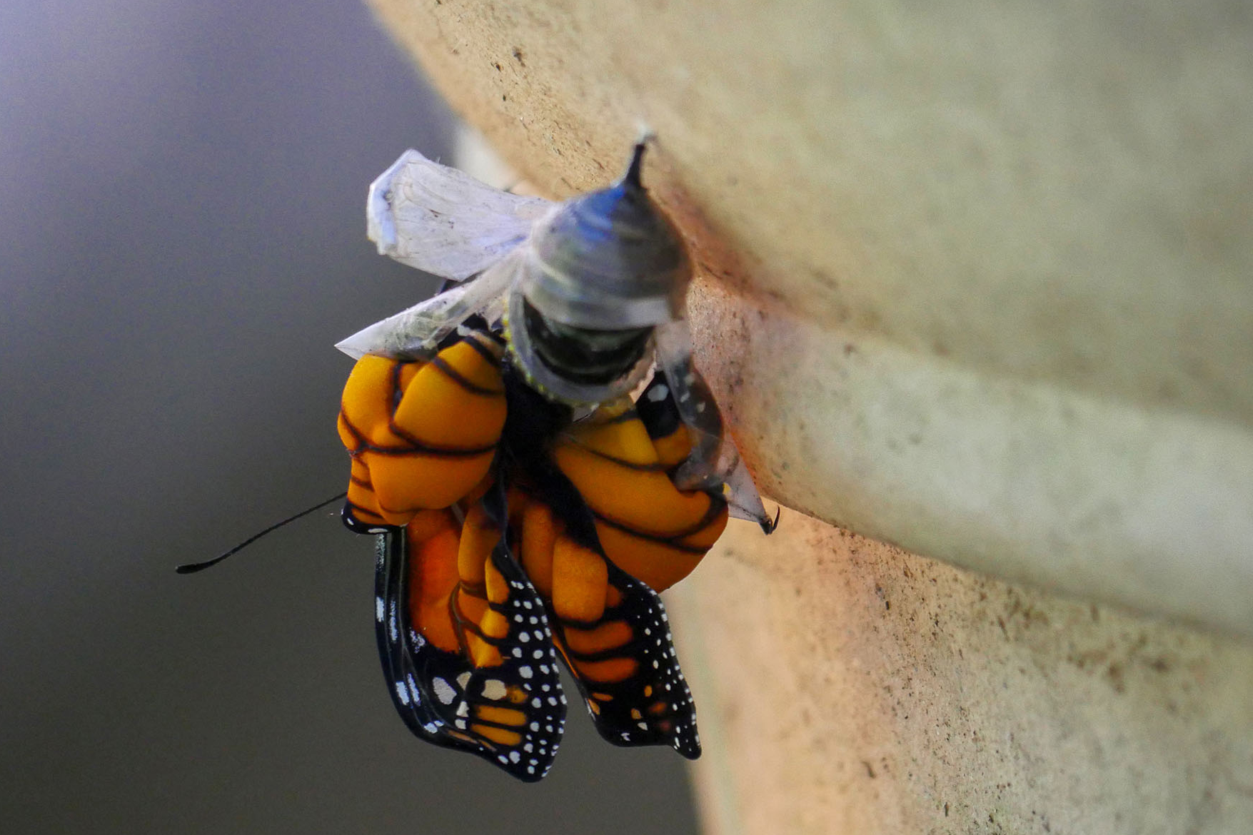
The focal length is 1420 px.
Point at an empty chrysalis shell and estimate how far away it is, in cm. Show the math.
Position in the image: (595, 292)
Endpoints: (551, 397), (642, 143)
Apparent size = sqrt((642 - 551)^2 + (397 - 143)^2) = 270 px
Physical size: about 1.8 cm
Distance from the camera = focal length * physical size / apparent size = 1420 * 1.8 / 270 = 9.5 cm
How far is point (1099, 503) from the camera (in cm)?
8.6
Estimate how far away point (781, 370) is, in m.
0.102
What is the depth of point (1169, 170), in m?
0.074
